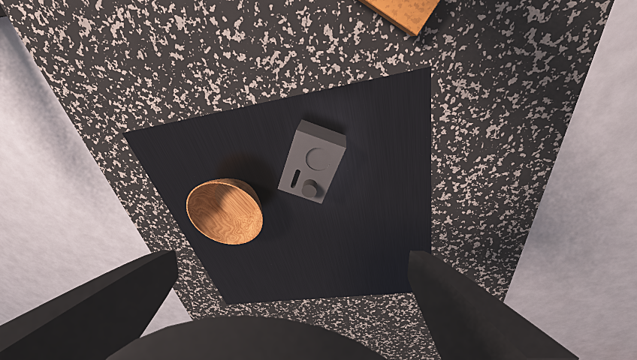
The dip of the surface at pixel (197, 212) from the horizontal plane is 70 degrees.
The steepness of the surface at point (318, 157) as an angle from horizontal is 0 degrees.
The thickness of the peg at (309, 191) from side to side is 0.019 m.
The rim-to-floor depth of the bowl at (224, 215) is 0.045 m.
